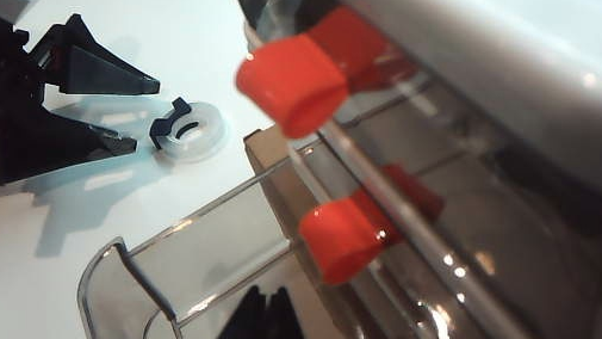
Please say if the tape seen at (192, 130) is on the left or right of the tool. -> left
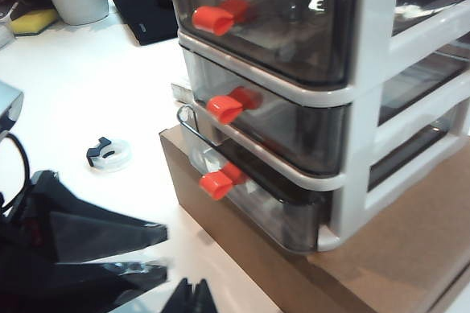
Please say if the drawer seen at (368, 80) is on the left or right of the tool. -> right
